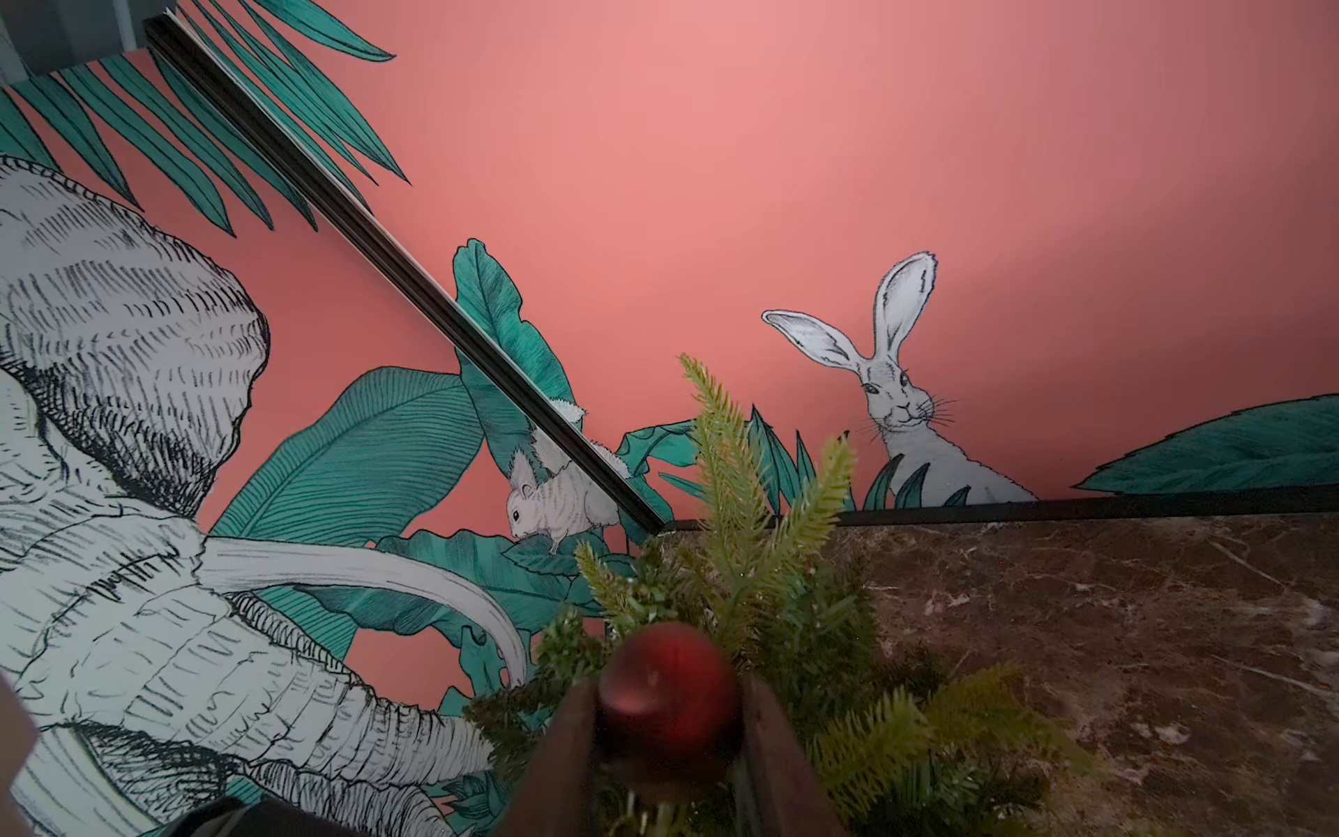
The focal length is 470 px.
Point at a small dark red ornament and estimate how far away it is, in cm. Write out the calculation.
Pixel: (671, 699)
Edges: (598, 712), (741, 712)
Size in pixels = 741 − 598 = 143 px
Real size ≈ 2.5 cm
Depth = focal length × real size ÷ size in pixels = 470 × 2.5 ÷ 143 = 8.2 cm
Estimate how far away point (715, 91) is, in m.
0.365
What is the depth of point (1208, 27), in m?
0.241
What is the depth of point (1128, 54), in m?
0.259
